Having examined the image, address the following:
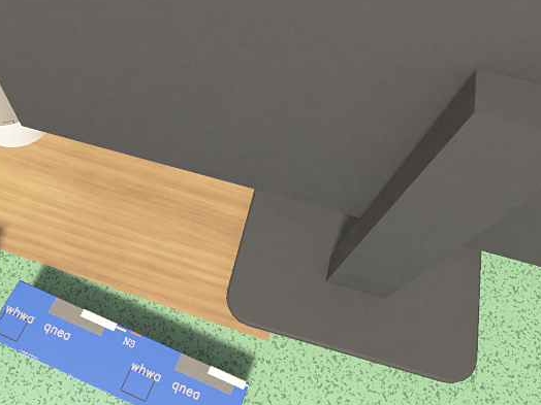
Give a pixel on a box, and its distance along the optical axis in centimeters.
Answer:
(121, 362), 39.6 centimeters

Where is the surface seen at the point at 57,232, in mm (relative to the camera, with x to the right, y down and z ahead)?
(-197, 28, 467)

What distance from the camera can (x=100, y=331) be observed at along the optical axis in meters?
0.402

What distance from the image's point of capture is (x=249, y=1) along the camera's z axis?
235 millimetres

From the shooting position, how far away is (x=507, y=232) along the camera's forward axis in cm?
37.7

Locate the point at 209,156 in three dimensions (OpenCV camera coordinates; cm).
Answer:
(-4.5, -3.4, 37.4)

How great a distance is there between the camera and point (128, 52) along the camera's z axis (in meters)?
0.286

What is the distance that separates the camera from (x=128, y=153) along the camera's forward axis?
15.65 inches

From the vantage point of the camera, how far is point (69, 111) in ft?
1.183

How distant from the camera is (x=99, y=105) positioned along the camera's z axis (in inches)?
13.55

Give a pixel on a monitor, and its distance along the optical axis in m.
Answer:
[327,64], 0.263 m

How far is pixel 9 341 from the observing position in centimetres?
38.8
